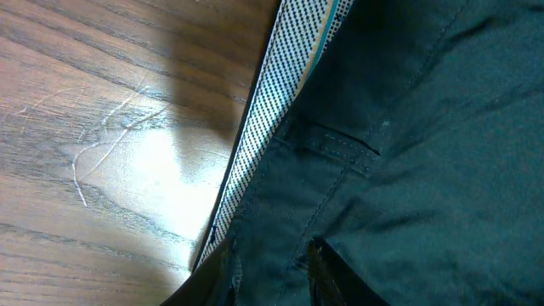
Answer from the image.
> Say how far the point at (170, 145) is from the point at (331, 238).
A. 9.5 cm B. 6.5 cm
A
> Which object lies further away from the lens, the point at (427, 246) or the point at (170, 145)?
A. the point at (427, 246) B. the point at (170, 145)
A
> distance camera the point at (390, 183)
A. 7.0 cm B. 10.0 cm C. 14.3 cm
C
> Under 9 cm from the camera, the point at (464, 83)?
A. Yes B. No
B
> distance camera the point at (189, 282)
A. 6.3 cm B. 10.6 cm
A
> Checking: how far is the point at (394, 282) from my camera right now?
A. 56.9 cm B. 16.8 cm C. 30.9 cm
B
